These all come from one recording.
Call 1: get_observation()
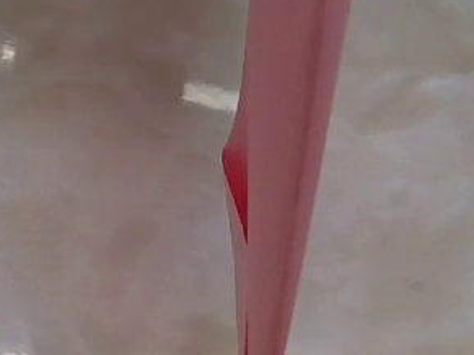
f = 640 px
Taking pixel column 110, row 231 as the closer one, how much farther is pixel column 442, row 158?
4 centimetres
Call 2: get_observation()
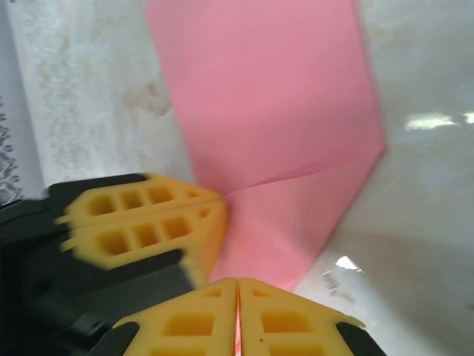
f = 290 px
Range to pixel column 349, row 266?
9 centimetres
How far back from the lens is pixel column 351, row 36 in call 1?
19 centimetres
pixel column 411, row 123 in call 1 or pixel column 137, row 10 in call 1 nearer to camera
pixel column 137, row 10 in call 1
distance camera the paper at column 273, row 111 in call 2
11 centimetres
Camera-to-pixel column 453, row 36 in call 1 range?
20 centimetres
